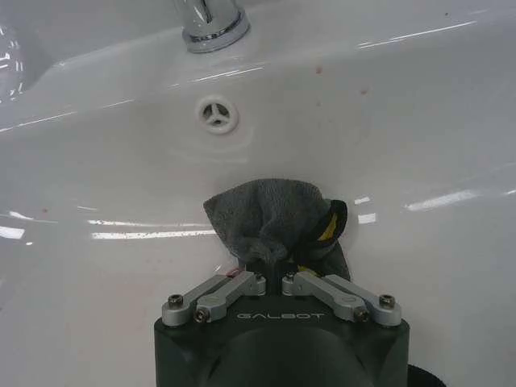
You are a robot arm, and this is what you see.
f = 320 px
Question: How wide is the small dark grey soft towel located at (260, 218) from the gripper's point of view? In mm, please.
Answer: 58 mm wide.

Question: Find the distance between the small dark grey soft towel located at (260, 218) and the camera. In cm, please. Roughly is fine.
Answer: It's 21 cm away.

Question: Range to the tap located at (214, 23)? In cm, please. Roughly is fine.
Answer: Its depth is about 21 cm.

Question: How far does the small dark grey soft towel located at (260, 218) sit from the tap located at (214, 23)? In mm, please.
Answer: Somewhere around 135 mm.

